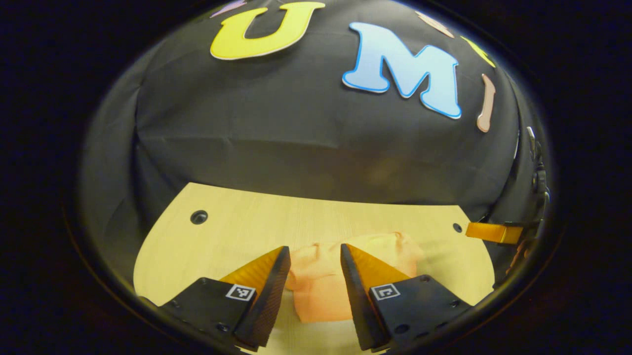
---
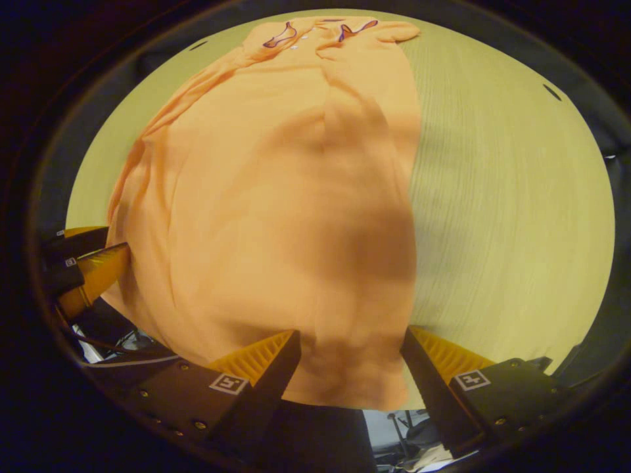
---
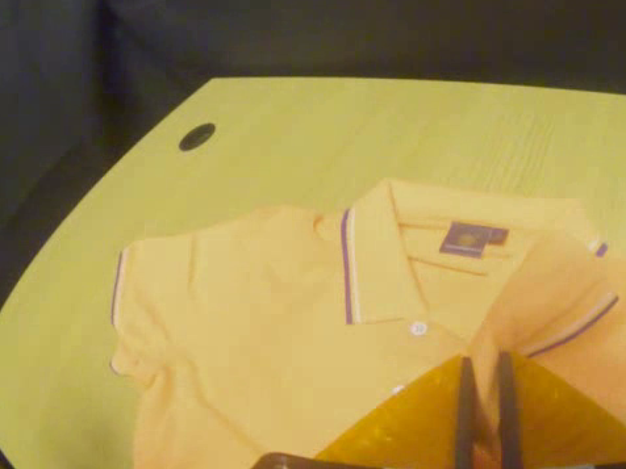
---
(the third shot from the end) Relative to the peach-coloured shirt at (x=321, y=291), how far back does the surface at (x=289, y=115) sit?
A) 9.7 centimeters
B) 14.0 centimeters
B) 14.0 centimeters

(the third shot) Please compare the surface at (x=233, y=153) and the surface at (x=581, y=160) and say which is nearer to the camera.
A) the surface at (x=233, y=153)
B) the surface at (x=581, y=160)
B) the surface at (x=581, y=160)

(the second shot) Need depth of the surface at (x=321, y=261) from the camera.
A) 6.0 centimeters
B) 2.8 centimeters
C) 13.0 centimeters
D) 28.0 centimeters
C) 13.0 centimeters

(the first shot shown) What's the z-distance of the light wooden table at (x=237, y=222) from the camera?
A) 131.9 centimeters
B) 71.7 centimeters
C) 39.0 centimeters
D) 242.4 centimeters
C) 39.0 centimeters

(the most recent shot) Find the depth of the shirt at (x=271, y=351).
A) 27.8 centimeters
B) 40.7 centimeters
A) 27.8 centimeters

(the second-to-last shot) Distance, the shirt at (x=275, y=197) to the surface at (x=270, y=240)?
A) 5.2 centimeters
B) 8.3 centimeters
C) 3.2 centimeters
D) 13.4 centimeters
C) 3.2 centimeters

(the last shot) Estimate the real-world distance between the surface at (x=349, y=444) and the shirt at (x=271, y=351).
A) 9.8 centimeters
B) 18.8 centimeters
B) 18.8 centimeters

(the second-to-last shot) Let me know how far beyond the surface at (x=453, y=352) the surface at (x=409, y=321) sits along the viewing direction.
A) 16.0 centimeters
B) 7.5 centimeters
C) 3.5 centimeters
C) 3.5 centimeters

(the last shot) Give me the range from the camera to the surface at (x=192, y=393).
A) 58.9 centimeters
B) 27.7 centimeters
B) 27.7 centimeters

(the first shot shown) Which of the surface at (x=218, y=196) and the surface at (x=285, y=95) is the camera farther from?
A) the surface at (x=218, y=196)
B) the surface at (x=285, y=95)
A) the surface at (x=218, y=196)

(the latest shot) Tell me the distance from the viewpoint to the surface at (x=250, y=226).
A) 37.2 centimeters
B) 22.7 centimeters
A) 37.2 centimeters

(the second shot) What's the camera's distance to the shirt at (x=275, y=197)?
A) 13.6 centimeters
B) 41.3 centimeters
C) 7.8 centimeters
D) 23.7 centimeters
A) 13.6 centimeters

